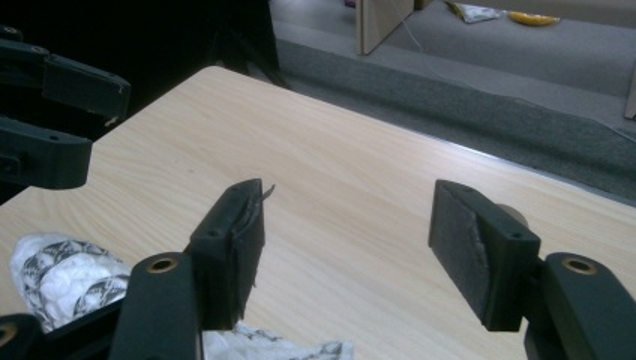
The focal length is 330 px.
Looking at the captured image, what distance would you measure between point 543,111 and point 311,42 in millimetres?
1211

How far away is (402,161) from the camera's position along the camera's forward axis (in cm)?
40.7

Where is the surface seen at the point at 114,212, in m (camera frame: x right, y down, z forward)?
(-0.253, 0.041, 0.404)

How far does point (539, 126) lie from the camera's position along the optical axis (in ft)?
4.174

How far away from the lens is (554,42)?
5.310 feet

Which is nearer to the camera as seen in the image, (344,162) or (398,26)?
(344,162)

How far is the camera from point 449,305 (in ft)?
0.955

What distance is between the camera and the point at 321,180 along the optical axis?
0.401m

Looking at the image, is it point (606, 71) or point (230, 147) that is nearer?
point (230, 147)

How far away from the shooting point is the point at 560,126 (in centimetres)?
125.8

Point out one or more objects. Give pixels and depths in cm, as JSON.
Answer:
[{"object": "cloth", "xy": [68, 273], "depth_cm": 12.8}]

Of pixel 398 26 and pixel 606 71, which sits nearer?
pixel 606 71

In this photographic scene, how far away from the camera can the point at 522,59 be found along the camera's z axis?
155.6 cm

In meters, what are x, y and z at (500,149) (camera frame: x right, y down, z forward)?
(0.695, -0.116, 1.235)

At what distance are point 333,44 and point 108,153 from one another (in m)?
1.574

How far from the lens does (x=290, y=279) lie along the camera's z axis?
0.323m

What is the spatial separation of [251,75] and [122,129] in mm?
1147

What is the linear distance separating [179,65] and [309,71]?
680 mm
